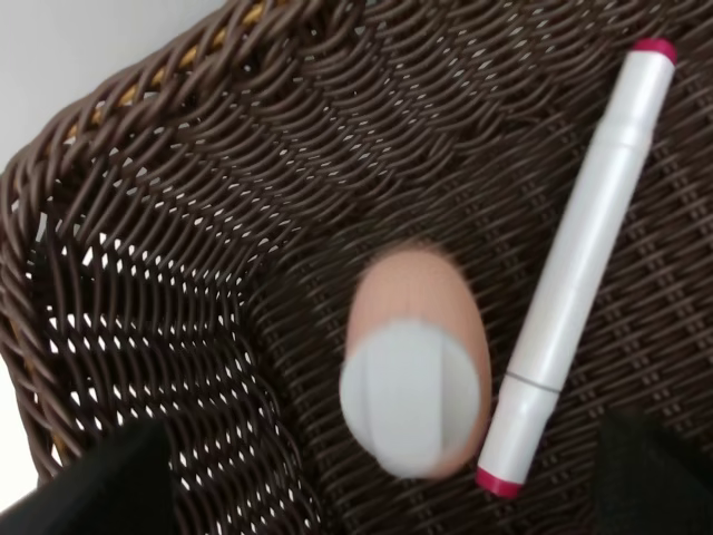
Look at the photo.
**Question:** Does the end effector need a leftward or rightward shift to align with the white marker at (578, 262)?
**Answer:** It's right for the white marker at (578, 262).

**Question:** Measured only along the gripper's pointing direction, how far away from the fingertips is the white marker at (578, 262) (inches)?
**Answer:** 3.9 inches from the fingertips.

